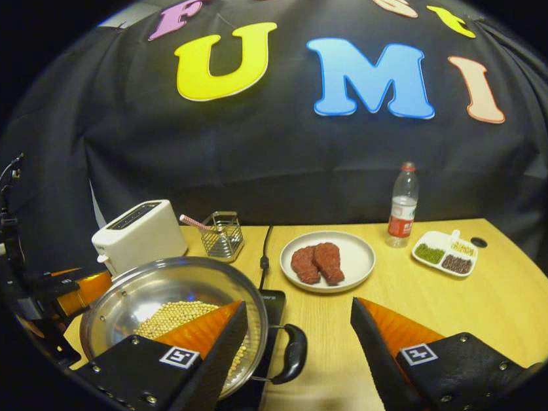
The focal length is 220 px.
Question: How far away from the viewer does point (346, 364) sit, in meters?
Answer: roughly 0.195 meters

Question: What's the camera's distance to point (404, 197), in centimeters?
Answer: roughly 39.7 centimeters

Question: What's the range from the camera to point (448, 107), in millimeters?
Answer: roughly 380 millimeters

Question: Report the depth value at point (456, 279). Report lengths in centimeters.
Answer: roughly 28.1 centimeters

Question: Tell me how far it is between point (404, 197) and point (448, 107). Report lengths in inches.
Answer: roughly 14.8 inches

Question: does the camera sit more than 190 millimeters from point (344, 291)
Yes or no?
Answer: yes

